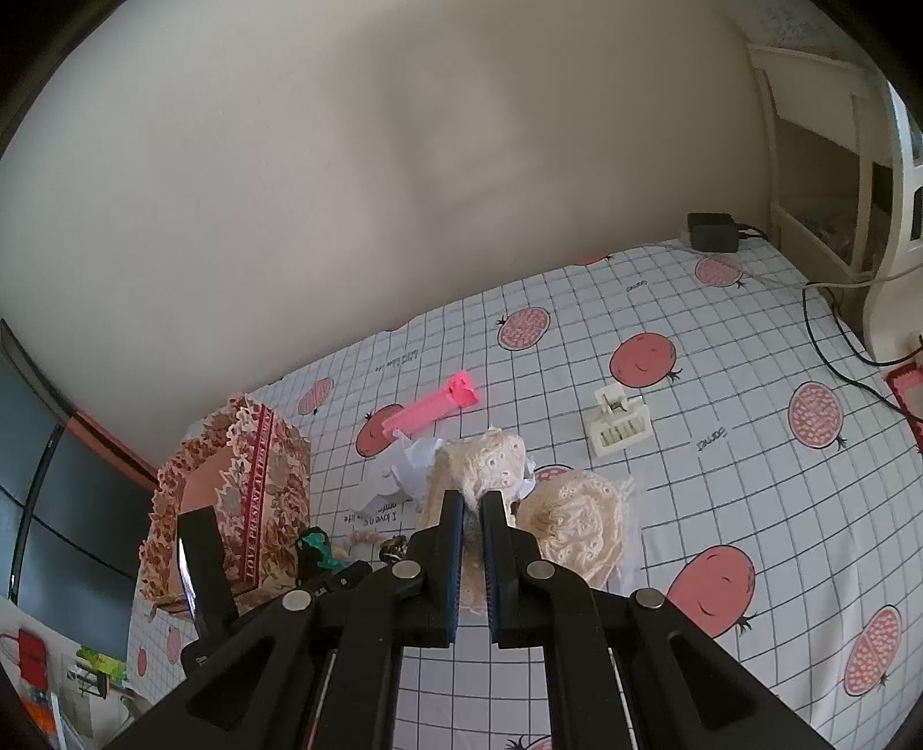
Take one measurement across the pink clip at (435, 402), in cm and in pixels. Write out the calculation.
True size ≈ 10.0 cm
Edges: (381, 428), (473, 385)
Size in the image = √((473 - 381)² + (428 - 385)²) = 102 px
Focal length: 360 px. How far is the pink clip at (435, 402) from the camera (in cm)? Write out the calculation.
Distance from the camera = focal length × true size / size in the image = 360 × 10.0 / 102 = 35.3 cm
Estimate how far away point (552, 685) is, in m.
0.048
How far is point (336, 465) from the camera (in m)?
0.375
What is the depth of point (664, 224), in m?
0.397
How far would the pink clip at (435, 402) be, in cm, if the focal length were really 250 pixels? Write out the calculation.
Distance from the camera = focal length × true size / size in the image = 250 × 10.0 / 102 = 24.5 cm
